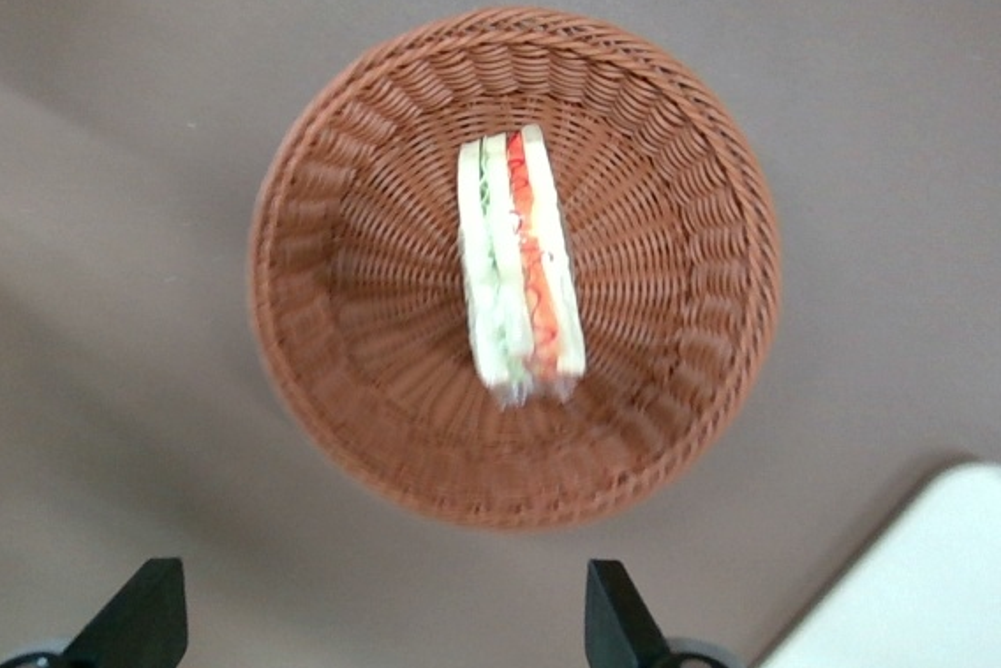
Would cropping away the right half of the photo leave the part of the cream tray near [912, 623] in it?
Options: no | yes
no
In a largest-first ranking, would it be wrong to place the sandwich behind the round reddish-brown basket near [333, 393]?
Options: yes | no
no
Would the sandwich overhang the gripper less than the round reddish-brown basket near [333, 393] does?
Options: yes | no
yes
